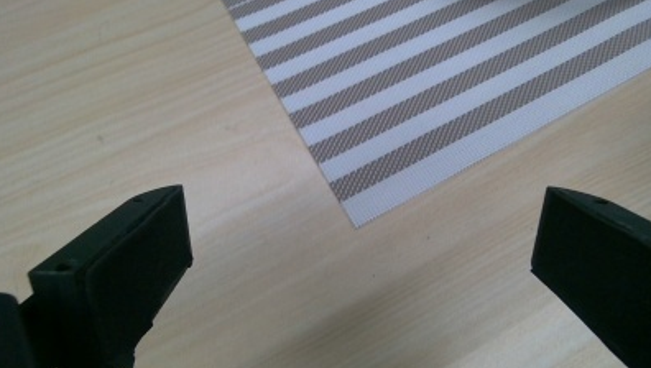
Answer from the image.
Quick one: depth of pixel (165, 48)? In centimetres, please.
around 21.6 centimetres
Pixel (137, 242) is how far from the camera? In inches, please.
around 2.8 inches
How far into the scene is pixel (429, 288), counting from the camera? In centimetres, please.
around 15.5 centimetres
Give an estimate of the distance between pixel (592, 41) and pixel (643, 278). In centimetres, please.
around 19.1 centimetres
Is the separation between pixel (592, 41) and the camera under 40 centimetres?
yep
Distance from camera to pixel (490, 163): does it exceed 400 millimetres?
nope
